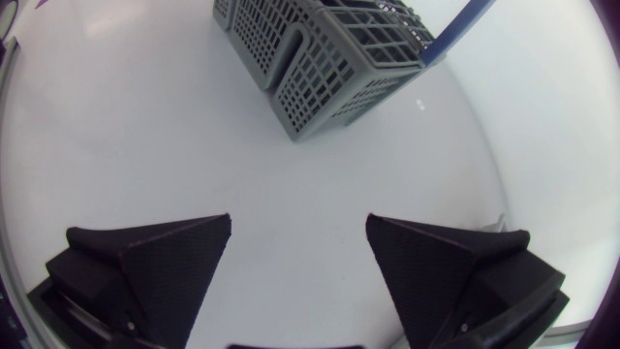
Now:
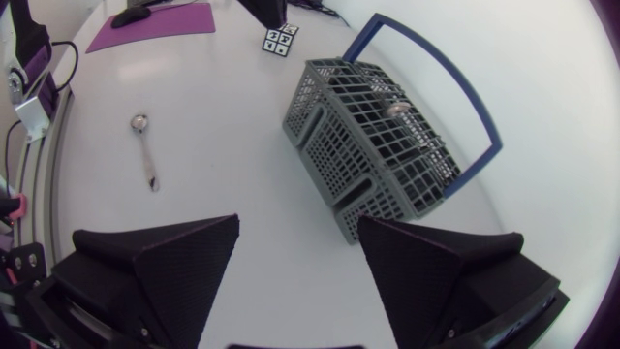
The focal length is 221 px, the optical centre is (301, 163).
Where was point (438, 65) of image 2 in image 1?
out of view
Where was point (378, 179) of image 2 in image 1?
[310, 26]
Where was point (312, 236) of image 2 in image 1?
[238, 129]
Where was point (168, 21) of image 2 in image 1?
out of view
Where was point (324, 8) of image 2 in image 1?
out of view
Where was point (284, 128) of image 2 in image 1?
[214, 15]
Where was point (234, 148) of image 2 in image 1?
[153, 42]
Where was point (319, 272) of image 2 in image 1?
[247, 179]
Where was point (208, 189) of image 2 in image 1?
[118, 89]
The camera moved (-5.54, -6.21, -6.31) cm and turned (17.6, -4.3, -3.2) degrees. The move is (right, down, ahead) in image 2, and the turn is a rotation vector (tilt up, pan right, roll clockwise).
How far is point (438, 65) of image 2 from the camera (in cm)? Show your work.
Same point in image 1: out of view, so can't triangulate
Estimated depth: about 53.8 cm
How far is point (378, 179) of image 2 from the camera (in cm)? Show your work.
Same point in image 1: (310, 26)
Lens distortion: too large to triangulate
Estimated depth: about 20.5 cm
